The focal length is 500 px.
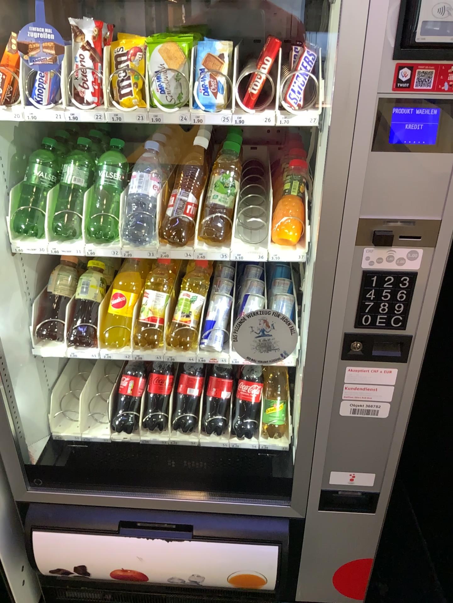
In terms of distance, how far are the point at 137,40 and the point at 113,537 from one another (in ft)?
3.51

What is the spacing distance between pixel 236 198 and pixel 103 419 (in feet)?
2.34

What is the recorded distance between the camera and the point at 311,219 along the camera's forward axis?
3.44ft

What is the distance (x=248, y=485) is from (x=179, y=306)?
0.52 metres

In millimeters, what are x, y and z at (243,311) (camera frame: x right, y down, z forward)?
(37, 34, 1058)

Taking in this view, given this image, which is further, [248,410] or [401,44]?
[248,410]

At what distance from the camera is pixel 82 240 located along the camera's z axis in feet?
3.56

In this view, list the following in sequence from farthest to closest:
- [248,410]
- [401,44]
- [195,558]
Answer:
[248,410]
[195,558]
[401,44]

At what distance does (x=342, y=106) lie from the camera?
0.74 meters

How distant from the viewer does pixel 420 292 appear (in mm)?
886

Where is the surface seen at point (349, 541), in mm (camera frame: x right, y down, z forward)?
(304, 608, 1240)

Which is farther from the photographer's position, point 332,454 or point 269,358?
point 332,454

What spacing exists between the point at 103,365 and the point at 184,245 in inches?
20.1

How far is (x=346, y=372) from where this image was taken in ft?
3.23

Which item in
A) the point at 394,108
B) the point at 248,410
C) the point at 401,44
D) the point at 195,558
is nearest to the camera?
the point at 401,44

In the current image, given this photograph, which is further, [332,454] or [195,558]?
[195,558]

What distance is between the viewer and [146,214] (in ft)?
3.54

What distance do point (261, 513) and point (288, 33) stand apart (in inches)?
40.0

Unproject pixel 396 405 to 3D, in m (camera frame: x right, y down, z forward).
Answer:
(0.34, 0.22, 1.01)

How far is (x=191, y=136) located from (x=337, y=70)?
45 cm

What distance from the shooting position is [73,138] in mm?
1227

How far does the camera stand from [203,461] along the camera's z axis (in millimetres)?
1832

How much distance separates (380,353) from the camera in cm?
96
